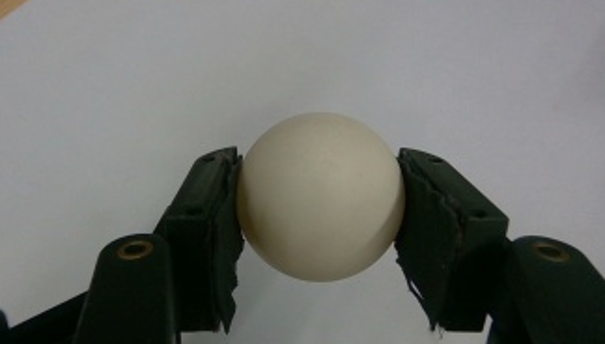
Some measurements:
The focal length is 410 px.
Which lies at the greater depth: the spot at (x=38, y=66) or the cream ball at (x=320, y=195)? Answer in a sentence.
Of the spot at (x=38, y=66) and the cream ball at (x=320, y=195), the one with the larger depth is the spot at (x=38, y=66).
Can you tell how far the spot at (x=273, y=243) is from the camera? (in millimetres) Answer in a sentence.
In this image, the depth of the spot at (x=273, y=243) is roughly 85 millimetres.
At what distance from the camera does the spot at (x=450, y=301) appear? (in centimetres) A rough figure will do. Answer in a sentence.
The spot at (x=450, y=301) lies at roughly 8 centimetres from the camera.
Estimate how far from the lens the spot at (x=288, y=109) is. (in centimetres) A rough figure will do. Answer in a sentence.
From the lens, the spot at (x=288, y=109) is about 23 centimetres away.
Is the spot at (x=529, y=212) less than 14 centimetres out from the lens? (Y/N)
N
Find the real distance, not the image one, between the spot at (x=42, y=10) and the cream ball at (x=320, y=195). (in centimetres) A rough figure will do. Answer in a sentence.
The straight-line distance between the spot at (x=42, y=10) and the cream ball at (x=320, y=195) is 26 centimetres.
